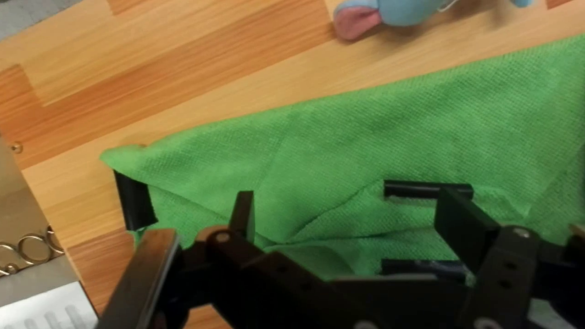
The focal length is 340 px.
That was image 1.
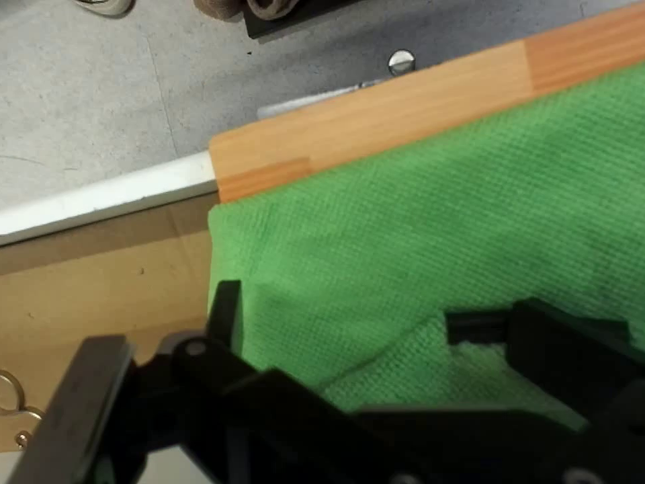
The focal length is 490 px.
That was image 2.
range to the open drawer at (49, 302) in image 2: 327mm.
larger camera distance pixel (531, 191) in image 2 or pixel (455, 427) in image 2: Pixel (531, 191) in image 2.
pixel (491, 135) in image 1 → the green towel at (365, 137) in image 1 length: 77mm.
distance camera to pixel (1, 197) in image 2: 988mm.
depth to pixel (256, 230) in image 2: 181mm.
